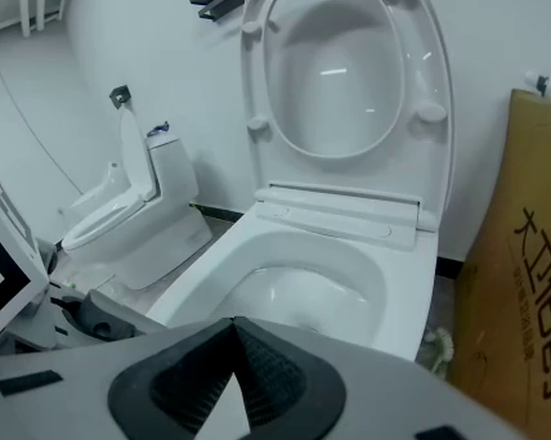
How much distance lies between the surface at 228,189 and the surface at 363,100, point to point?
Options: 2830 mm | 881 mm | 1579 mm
881 mm
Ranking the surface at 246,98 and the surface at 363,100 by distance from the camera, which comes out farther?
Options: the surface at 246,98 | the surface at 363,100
the surface at 246,98
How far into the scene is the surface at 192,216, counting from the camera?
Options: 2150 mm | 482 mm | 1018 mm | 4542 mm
1018 mm
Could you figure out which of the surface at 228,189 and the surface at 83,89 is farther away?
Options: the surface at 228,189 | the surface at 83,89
the surface at 83,89
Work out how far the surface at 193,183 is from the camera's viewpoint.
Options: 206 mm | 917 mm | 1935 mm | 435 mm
917 mm
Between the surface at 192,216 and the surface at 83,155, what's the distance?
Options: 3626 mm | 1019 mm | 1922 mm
1922 mm
